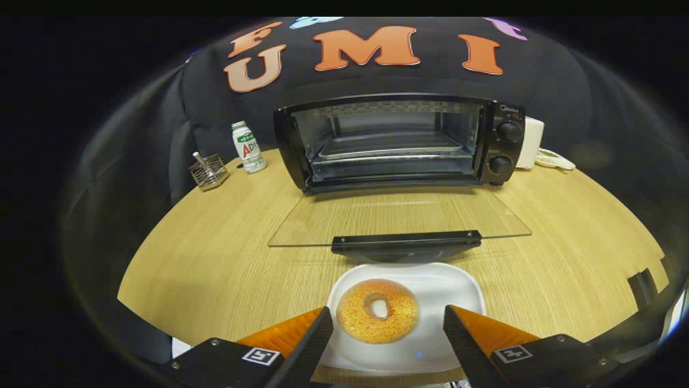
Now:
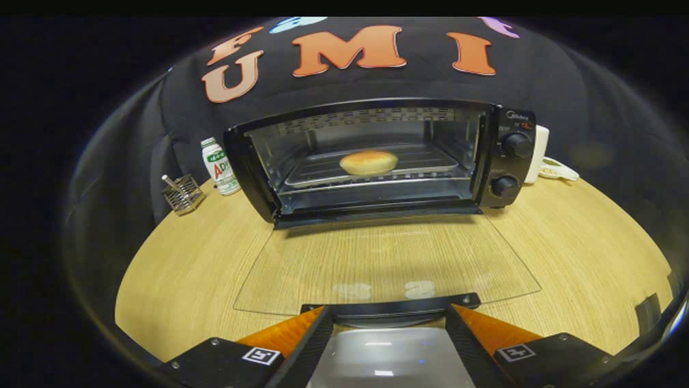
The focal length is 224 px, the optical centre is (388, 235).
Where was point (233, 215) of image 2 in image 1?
[260, 189]
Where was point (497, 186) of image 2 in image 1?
[494, 164]
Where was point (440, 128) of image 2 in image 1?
[448, 118]
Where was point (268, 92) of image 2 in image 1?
[290, 84]
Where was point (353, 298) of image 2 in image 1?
hidden
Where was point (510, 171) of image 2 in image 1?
[504, 152]
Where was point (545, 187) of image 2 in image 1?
[542, 173]
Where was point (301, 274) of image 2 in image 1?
[329, 228]
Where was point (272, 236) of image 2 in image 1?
[301, 201]
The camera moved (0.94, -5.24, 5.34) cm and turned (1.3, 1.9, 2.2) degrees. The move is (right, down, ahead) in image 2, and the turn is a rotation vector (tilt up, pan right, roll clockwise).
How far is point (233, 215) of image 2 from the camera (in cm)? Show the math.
Same point in image 1: (260, 189)
Lens distortion: too large to triangulate
Depth by eye ≈ 35.1 cm
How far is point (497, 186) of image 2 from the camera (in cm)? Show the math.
Same point in image 1: (494, 164)
Lens distortion: too large to triangulate
Depth by eye ≈ 25.0 cm
